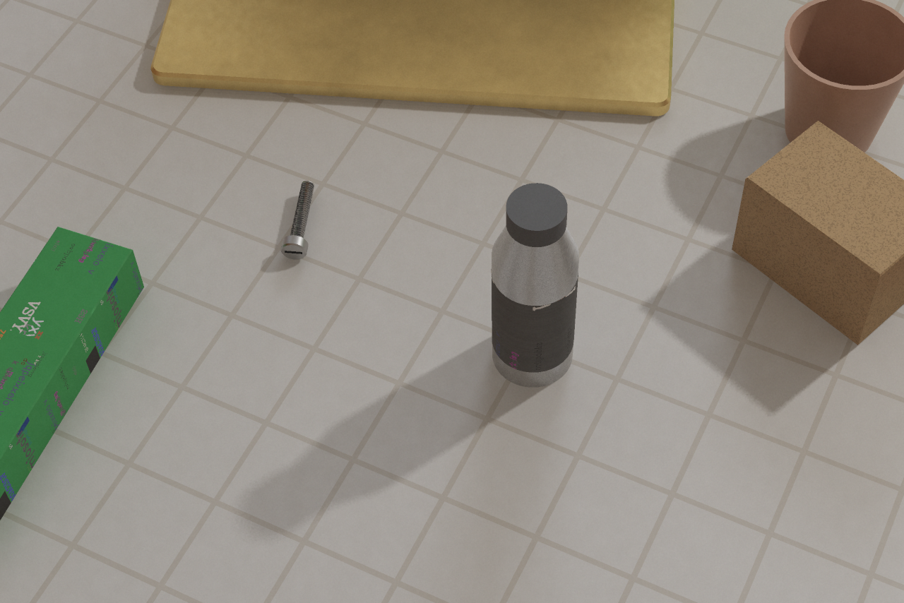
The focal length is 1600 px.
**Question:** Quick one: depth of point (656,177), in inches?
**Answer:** 37.6

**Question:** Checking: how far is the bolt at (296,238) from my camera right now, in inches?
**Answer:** 36.0

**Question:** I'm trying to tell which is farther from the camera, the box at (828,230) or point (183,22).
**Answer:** point (183,22)

